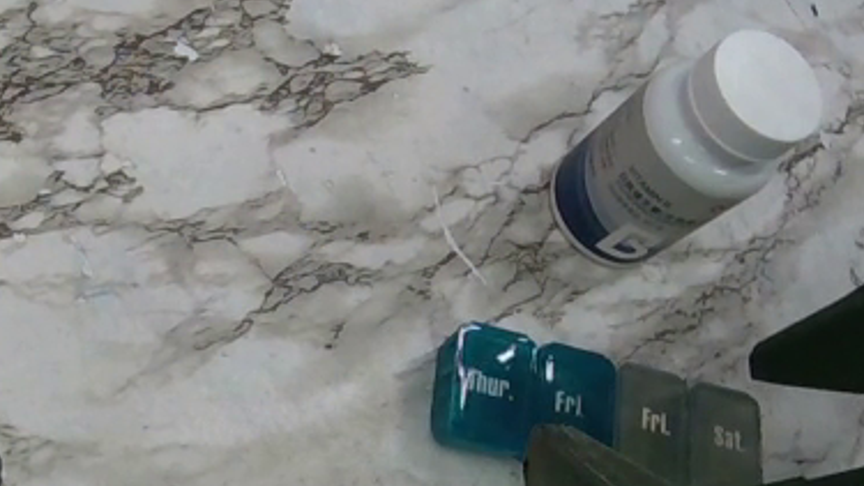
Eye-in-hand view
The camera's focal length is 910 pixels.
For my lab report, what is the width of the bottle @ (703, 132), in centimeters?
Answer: Looks like 5 cm.
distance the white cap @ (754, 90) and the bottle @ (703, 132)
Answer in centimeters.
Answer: The distance is about 2 cm.
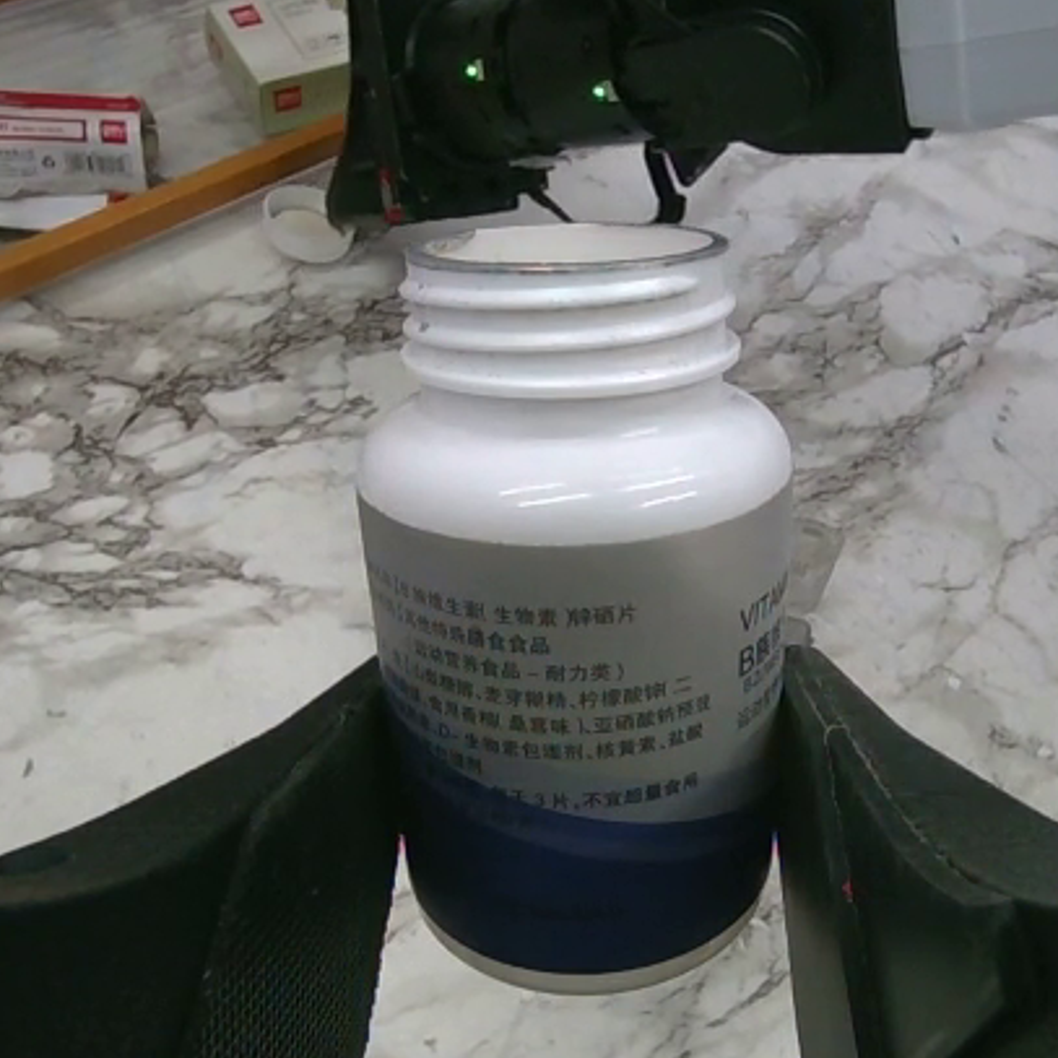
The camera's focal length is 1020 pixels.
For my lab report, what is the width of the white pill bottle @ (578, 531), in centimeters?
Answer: Looks like 5 cm.
